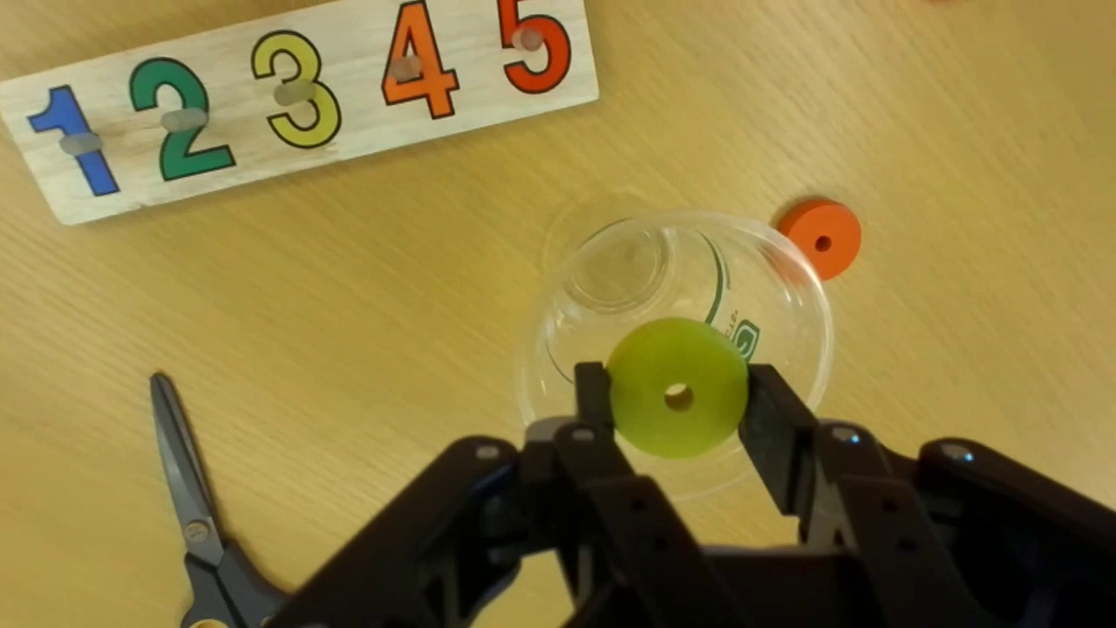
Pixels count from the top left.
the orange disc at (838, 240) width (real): 3 cm
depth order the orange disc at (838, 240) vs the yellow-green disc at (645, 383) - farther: the orange disc
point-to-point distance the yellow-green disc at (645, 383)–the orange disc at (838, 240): 17 cm
